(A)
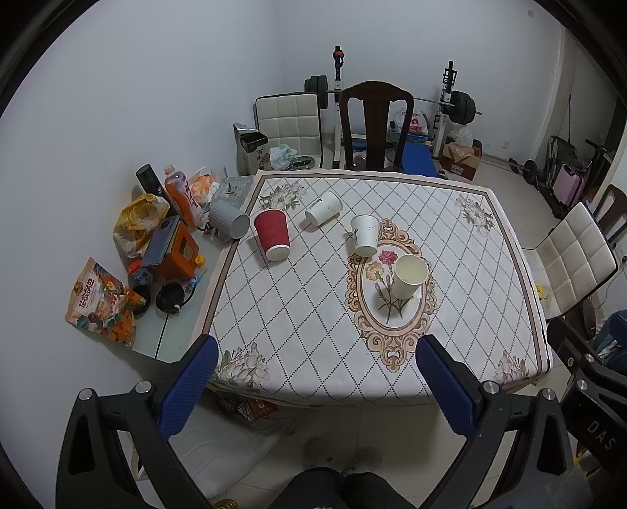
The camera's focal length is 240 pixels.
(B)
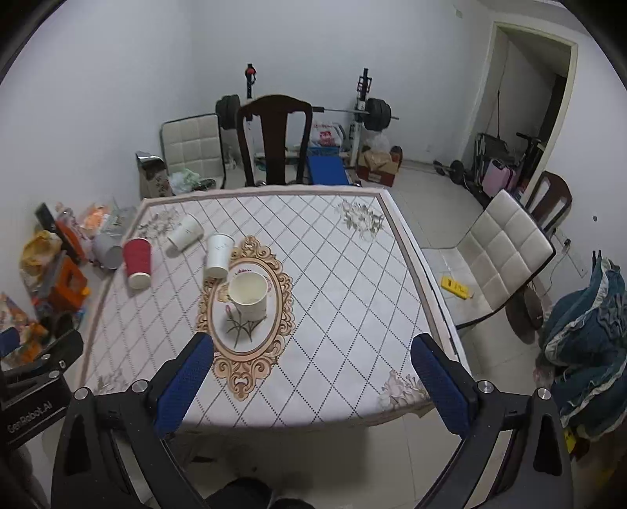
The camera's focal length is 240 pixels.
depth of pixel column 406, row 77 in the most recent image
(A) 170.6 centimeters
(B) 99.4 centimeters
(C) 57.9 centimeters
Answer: A
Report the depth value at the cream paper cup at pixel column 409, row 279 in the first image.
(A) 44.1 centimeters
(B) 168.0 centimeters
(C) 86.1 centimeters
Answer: A
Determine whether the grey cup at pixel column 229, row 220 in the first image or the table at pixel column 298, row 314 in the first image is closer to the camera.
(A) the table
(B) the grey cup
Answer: A
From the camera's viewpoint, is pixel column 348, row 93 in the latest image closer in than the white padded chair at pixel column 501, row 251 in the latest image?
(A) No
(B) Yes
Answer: A
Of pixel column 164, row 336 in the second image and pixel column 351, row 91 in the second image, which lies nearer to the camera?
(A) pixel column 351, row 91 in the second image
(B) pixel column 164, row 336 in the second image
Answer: B
